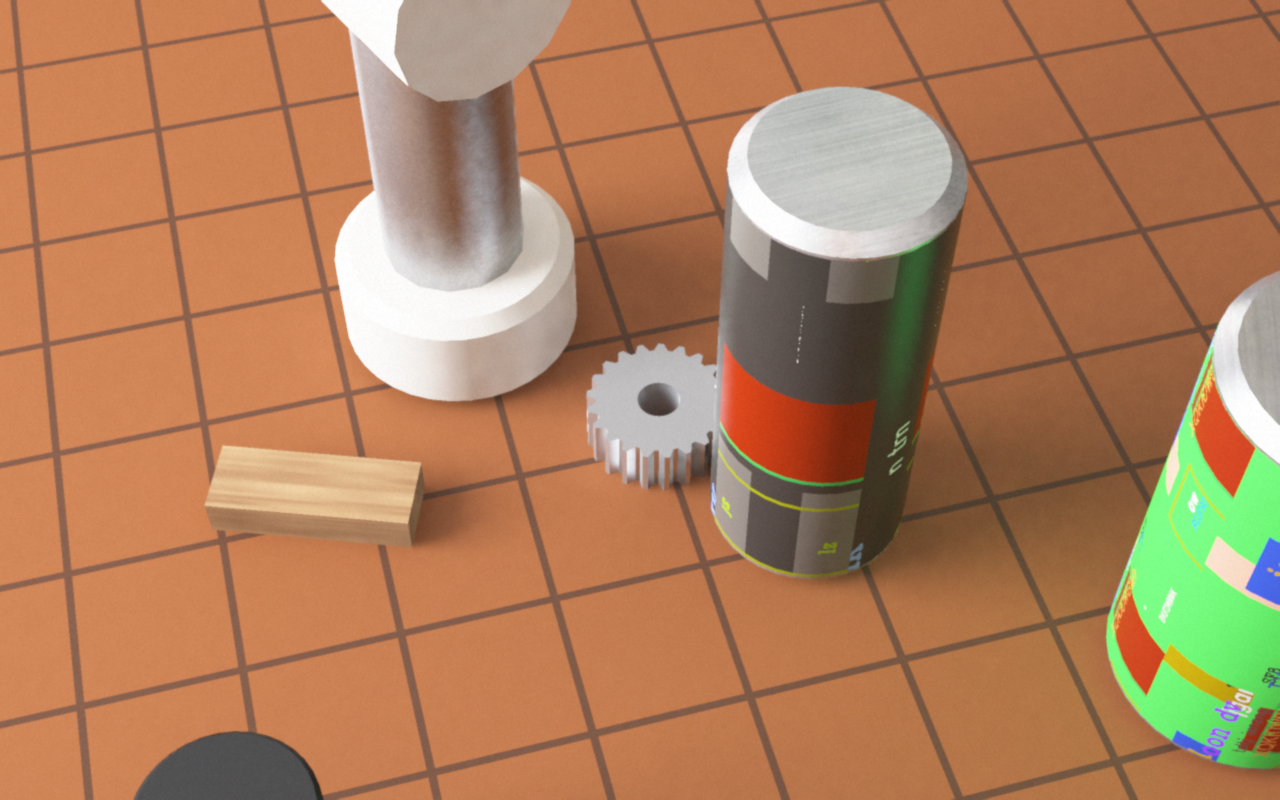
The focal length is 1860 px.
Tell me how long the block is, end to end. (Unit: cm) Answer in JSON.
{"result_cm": 5.7}
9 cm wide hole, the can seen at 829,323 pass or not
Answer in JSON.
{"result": true}
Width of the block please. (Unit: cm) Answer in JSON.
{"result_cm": 2.3}
